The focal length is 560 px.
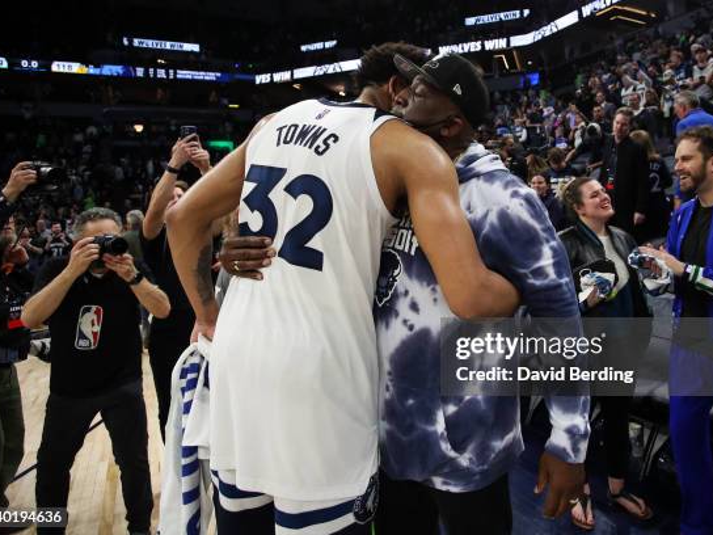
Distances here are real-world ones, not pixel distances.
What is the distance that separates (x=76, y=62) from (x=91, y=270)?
86.3ft

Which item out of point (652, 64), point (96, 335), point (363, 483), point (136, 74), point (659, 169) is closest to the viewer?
point (363, 483)

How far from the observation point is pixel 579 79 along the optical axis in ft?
57.9

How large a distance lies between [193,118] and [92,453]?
25.4 meters

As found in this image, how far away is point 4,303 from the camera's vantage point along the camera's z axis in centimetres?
310

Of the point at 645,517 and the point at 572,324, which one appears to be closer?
the point at 572,324

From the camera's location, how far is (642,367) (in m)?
3.63

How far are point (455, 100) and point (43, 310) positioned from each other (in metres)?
2.17

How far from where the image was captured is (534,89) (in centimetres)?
2142

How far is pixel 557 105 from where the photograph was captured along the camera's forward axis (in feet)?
53.6

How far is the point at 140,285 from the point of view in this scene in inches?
106

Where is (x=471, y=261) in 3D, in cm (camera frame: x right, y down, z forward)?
(24, -1, 119)

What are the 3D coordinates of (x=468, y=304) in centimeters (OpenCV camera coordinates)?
(24, 8, 121)

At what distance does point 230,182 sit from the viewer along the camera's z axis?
1.58 metres

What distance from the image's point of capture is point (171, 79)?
27.0 metres

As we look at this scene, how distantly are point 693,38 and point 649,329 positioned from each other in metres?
12.4

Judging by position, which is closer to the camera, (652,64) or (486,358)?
(486,358)

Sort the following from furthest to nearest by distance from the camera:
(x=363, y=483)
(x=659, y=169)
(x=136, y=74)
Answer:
(x=136, y=74)
(x=659, y=169)
(x=363, y=483)

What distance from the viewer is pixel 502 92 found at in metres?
23.7

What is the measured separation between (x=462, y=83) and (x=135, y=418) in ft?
7.62

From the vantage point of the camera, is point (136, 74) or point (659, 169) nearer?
point (659, 169)

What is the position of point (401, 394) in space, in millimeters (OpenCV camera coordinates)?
(110, 307, 1362)

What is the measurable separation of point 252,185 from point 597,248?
7.21 ft
